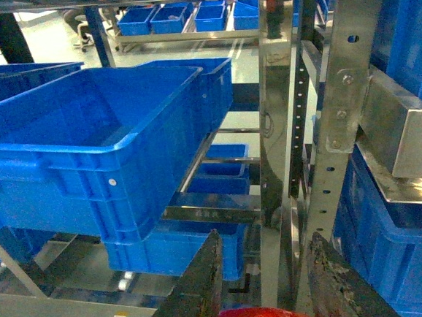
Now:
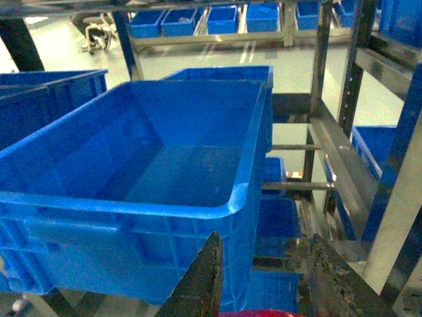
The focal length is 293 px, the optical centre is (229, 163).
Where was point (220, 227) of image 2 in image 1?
[110, 161]
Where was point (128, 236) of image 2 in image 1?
[47, 172]
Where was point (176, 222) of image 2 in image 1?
[79, 158]
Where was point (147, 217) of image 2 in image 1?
[58, 155]
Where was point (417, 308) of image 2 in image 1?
hidden
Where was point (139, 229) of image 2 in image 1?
[54, 166]
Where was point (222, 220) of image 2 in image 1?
[110, 155]
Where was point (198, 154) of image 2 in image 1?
hidden
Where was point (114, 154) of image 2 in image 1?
[73, 130]
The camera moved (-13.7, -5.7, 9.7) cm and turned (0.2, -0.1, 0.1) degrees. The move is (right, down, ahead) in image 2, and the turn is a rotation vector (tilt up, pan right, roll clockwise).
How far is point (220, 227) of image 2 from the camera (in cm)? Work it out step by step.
Same point in image 1: (110, 161)
Lens distortion: small
Without the rotation = (110, 161) rotated by (-0.2, 0.1, -0.1) degrees = (111, 162)
Parallax in x = 111 - 220 = -109 px
Pixels from centre = 111 - 229 = -118 px
Depth = (focal length × move right - pixels from centre × move ahead) / parallax = (293 × (-13.7) - (-118) × 9.7) / (-109) = (-4014.1 - (-1144.6)) / (-109) = -2869.5 / (-109) = 26.3 cm
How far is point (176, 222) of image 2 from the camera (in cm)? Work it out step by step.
Same point in image 1: (79, 158)
Lens distortion: small
Without the rotation = (79, 158) rotated by (-0.2, 0.1, -0.1) degrees = (80, 159)
Parallax in x = 80 - 176 = -96 px
Pixels from centre = 80 - 229 = -149 px
Depth = (focal length × move right - pixels from centre × move ahead) / parallax = (293 × (-13.7) - (-149) × 9.7) / (-96) = (-4014.1 - (-1445.3)) / (-96) = -2568.8 / (-96) = 26.8 cm
